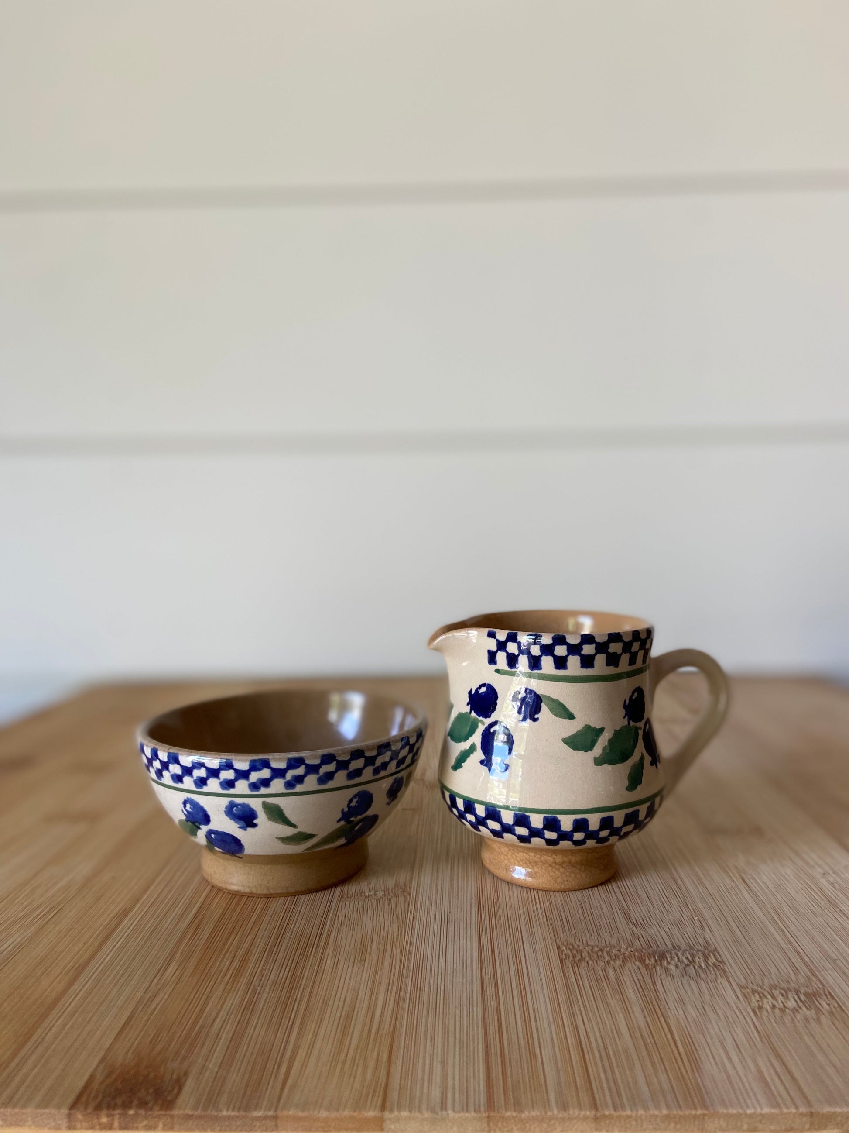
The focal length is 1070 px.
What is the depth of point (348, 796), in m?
0.36
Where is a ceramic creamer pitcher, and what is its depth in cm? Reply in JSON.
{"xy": [559, 739], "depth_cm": 36.1}
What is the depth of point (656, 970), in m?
0.33
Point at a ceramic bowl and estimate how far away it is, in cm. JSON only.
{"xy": [282, 782], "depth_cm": 35.2}
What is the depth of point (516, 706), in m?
0.37
